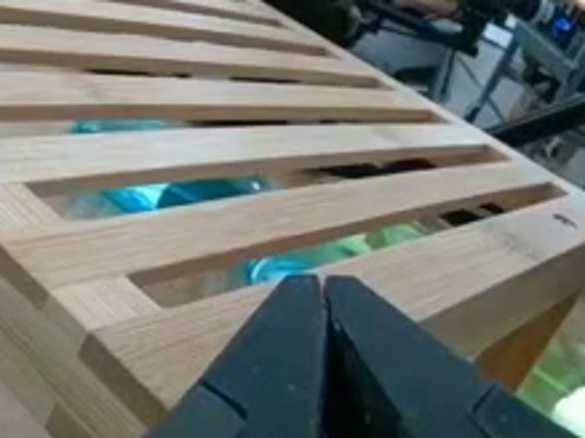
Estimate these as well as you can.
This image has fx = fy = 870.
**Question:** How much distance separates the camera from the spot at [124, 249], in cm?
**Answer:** approximately 14cm

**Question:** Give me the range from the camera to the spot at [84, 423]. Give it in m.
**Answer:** approximately 0.12m

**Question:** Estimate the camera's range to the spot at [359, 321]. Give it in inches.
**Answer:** approximately 4in

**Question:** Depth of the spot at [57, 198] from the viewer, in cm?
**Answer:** approximately 16cm

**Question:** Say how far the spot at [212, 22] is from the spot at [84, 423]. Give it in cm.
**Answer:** approximately 20cm

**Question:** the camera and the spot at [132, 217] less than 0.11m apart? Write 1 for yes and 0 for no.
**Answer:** 0

